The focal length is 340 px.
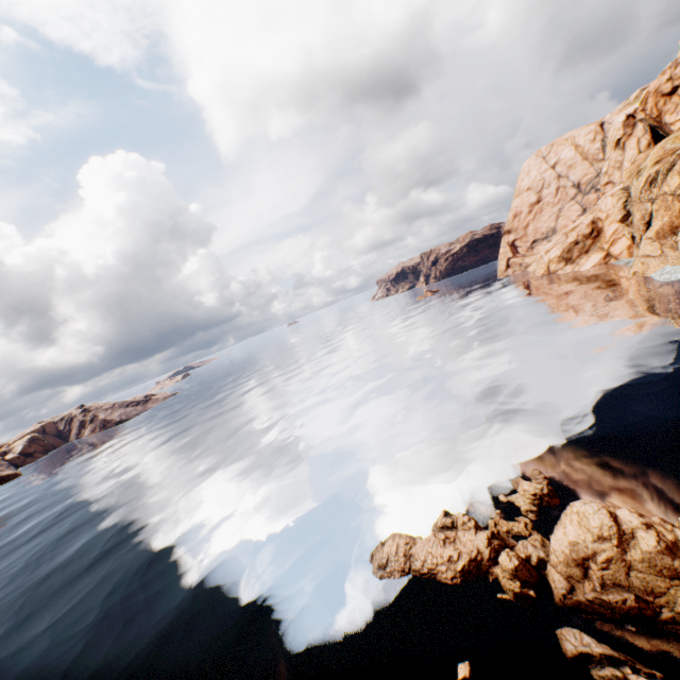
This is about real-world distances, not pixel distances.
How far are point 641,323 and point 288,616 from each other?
116 feet

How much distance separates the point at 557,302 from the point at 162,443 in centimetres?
6689

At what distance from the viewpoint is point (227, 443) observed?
145 ft

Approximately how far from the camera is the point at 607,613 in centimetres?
1051

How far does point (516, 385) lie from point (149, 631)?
2914cm

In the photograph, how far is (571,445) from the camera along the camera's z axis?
18719mm

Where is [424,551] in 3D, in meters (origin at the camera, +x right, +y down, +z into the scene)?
(3.73, 9.36, 15.02)

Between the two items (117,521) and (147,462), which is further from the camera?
(147,462)

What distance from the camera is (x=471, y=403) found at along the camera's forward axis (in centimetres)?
2827

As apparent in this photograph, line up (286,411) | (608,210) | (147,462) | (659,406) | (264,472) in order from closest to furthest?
(659,406), (264,472), (286,411), (147,462), (608,210)

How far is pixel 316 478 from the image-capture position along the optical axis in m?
26.5

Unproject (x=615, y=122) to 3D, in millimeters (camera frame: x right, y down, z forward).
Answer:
(52508, -41379, 64750)

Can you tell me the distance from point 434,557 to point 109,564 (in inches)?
1022

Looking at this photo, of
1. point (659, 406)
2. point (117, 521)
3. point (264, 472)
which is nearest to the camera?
point (659, 406)

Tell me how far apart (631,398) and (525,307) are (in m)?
33.2

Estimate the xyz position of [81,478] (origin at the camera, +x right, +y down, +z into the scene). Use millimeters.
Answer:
(-44277, 23730, 58188)

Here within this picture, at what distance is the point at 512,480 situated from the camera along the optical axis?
57.9 feet

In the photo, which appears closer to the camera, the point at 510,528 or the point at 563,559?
the point at 563,559

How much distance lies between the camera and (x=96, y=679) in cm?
1619

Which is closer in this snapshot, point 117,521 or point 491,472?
point 491,472

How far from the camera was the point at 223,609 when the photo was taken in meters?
17.3

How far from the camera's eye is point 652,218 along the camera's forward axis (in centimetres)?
4262

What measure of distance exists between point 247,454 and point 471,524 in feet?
91.8
